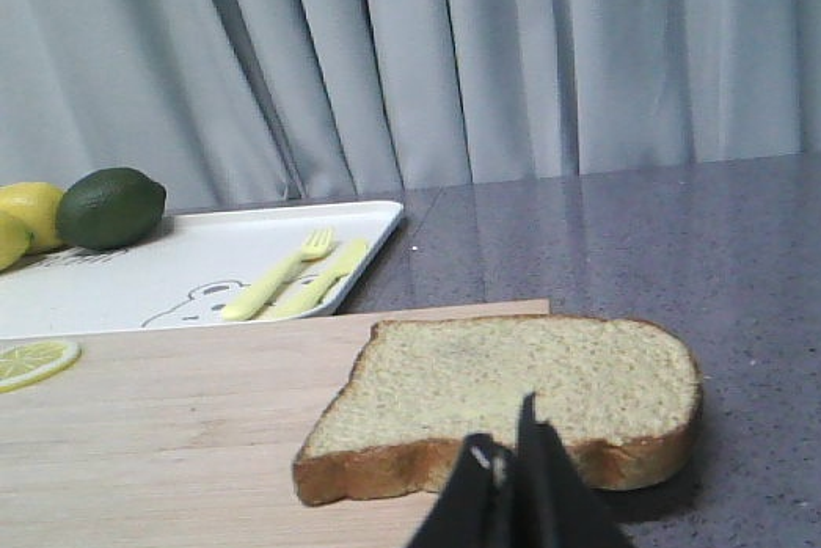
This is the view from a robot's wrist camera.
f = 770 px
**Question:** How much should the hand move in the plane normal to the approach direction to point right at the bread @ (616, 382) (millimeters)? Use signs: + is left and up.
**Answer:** -41, -69

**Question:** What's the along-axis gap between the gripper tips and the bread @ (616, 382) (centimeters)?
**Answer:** 16.1

